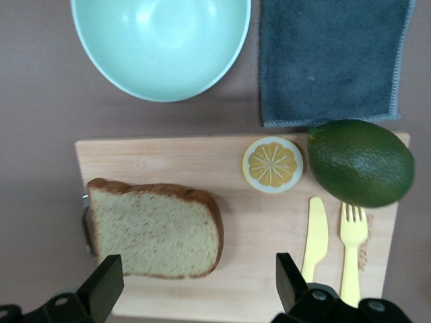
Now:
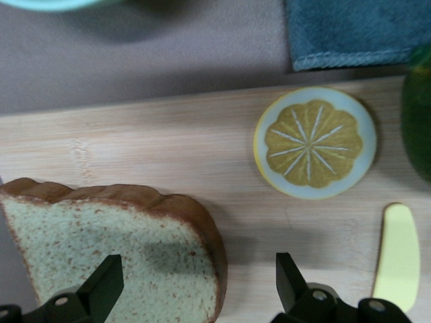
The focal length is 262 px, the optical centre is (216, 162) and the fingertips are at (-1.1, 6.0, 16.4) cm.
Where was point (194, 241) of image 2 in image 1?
[208, 216]
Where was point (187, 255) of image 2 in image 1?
[203, 224]
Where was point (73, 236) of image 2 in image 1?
[133, 213]
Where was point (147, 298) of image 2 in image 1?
[174, 253]
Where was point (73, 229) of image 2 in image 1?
[133, 209]
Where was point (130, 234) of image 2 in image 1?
[170, 212]
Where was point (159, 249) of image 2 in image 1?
[186, 221]
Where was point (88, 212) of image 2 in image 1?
[145, 198]
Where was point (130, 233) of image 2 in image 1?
[170, 211]
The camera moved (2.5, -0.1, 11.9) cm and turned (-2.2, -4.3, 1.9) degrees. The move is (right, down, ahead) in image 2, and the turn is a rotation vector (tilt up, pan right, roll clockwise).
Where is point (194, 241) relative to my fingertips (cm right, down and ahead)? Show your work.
Same point in image 1: (208, 216)
Lens distortion: small
Without the rotation = (208, 216) rotated by (2.2, 4.3, -1.9) degrees = (229, 206)
Disparity in x = 229 - 194 = 35 px
Pixels from centre = 229 - 216 = 13 px
Depth = (focal length · move right - pixels from centre · move ahead) / disparity = (262 · 2.5 - 13 · 11.9) / 35 = (655 - 154.7) / 35 = 500.3 / 35 = 14.3 cm
Right of the camera = (x - centre x) · depth / focal length = (194 - 216) · 14.3 / 262 = -1.2 cm
Down from the camera = (y - centre y) · depth / focal length = (241 - 162) · 14.3 / 262 = 4.3 cm
Offset = (right, down, depth) - fingertips = (-1.2, 4.3, 14.3) - (-1.1, 6.0, 16.4) = (-0.1, -1.7, -2.1) cm
Between the fingers? no
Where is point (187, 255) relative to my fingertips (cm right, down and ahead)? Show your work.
Same point in image 1: (203, 224)
Lens distortion: small
Without the rotation = (203, 224) rotated by (2.2, 4.3, -1.9) degrees = (225, 213)
Disparity in y = 213 - 255 = -42 px
Pixels from centre = 213 - 162 = 51 px
Depth = (focal length · move down - pixels from centre · move ahead) / disparity = (262 · (-0.1) - 51 · 11.9) / (-42) = (-26.2 - 606.9) / (-42) = -633.1 / (-42) = 15.1 cm
Right of the camera = (x - centre x) · depth / focal length = (187 - 216) · 15.1 / 262 = -1.7 cm
Down from the camera = (y - centre y) · depth / focal length = (255 - 162) · 15.1 / 262 = 5.4 cm
Offset = (right, down, depth) - fingertips = (-1.7, 5.4, 15.1) - (-1.1, 6.0, 16.4) = (-0.6, -0.6, -1.3) cm
Between the fingers? yes
